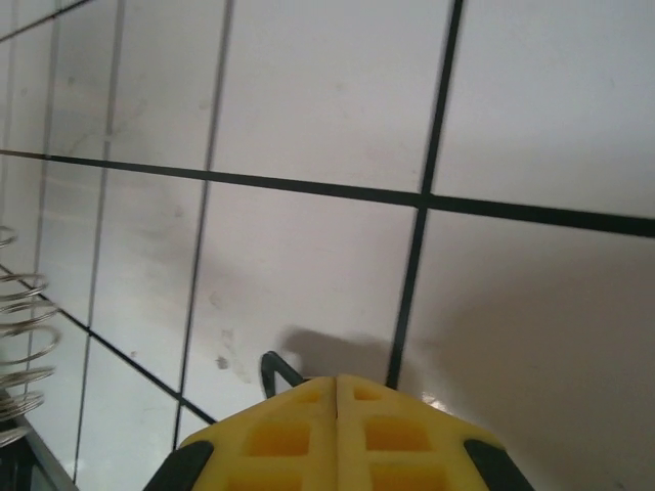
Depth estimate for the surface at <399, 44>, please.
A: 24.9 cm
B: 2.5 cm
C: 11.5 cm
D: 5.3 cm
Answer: C: 11.5 cm
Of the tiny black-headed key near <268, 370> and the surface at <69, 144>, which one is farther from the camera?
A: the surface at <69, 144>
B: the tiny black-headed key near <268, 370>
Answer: A: the surface at <69, 144>
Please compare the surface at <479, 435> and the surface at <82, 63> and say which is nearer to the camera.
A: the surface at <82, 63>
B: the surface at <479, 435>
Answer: B: the surface at <479, 435>
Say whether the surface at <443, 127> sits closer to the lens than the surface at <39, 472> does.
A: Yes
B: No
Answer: A: Yes
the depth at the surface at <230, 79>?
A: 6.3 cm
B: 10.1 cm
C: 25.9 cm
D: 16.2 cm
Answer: D: 16.2 cm
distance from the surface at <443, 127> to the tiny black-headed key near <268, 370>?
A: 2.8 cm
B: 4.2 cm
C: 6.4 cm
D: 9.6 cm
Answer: D: 9.6 cm
